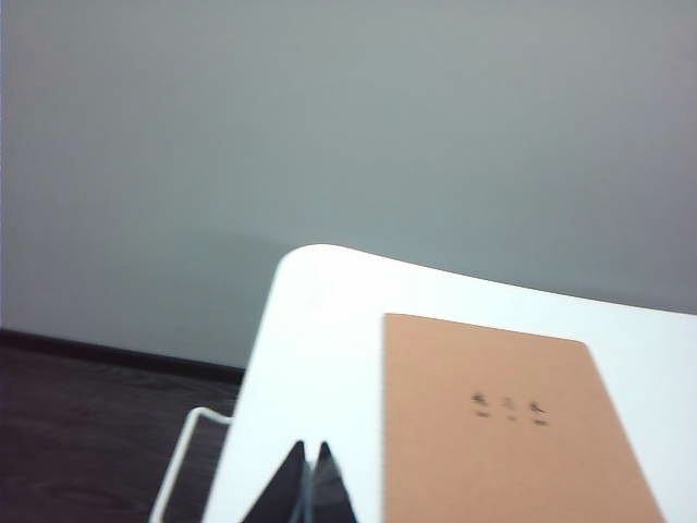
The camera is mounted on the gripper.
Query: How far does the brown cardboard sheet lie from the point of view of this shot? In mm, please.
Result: roughly 344 mm
